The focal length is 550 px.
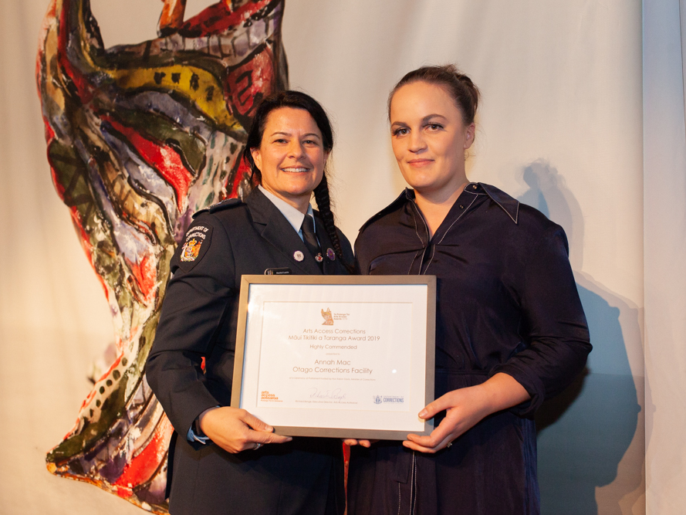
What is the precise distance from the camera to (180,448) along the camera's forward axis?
4.75 feet

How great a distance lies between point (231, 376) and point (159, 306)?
1.38m

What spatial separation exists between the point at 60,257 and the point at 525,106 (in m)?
2.48

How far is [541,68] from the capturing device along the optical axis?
6.44ft

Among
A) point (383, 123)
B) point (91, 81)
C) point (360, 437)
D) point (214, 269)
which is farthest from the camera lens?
point (91, 81)

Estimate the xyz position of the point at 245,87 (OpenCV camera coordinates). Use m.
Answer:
(-0.44, -0.77, 2.47)

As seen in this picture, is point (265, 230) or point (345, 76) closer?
point (265, 230)

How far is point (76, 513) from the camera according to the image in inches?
111

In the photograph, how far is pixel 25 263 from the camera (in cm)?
309

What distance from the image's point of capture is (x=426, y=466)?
4.07 ft

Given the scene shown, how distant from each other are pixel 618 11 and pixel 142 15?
222 cm

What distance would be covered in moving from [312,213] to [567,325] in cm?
83

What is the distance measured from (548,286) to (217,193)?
169 cm

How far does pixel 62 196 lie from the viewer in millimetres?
3008

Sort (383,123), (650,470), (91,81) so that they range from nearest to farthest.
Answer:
(650,470) → (383,123) → (91,81)

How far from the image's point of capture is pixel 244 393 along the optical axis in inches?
49.2

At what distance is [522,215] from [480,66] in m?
0.94

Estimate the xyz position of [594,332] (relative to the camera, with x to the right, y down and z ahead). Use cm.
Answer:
(85, 25, 185)

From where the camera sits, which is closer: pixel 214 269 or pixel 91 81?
pixel 214 269

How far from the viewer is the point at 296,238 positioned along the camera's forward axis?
1.51 m

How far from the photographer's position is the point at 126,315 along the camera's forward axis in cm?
274

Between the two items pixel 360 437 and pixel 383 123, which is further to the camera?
pixel 383 123

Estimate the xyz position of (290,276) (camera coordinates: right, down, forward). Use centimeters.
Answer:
(-12, 4, 127)
